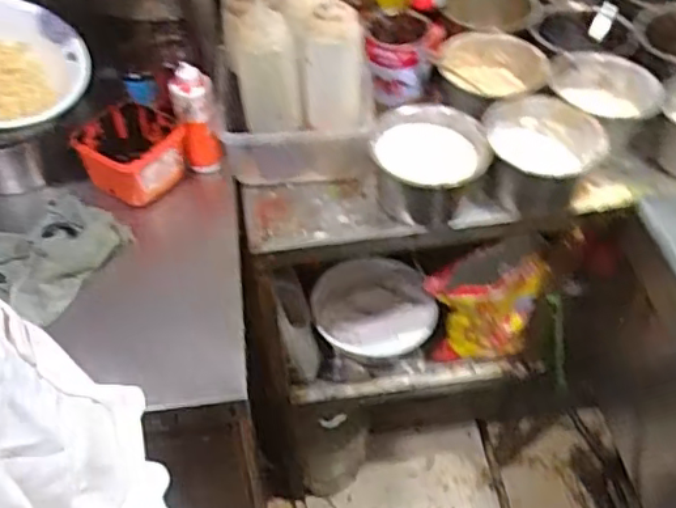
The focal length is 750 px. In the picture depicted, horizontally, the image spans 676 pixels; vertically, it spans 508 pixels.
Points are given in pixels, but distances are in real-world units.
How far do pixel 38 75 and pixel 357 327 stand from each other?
0.644 meters

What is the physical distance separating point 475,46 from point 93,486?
0.933m

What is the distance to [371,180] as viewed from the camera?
3.373ft

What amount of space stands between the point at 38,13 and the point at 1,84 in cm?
10.4

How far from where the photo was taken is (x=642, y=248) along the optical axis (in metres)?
1.076

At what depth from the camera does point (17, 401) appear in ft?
1.003

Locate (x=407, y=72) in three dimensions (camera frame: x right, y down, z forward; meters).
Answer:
(0.102, -0.267, 1.104)

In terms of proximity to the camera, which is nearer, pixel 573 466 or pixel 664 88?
pixel 664 88

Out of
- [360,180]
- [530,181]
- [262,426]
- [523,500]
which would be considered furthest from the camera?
[523,500]

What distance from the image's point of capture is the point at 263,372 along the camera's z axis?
4.155 ft

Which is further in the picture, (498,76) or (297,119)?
(498,76)

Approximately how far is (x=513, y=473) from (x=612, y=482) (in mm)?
201

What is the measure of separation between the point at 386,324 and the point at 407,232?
326mm

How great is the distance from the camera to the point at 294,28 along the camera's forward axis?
92.5 centimetres

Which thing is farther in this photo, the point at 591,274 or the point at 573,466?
the point at 573,466

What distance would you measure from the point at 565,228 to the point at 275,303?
0.443m

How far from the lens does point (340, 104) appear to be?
962 mm

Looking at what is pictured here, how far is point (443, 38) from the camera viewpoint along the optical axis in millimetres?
1141

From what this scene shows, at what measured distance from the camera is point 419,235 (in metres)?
1.006

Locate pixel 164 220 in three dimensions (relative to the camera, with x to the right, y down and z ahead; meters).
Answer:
(-0.238, -0.046, 1.030)

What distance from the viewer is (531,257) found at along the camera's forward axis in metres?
1.140

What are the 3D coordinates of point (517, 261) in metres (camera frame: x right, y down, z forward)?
(0.275, 0.011, 1.148)

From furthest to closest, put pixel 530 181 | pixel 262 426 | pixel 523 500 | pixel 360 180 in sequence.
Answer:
pixel 523 500, pixel 262 426, pixel 360 180, pixel 530 181
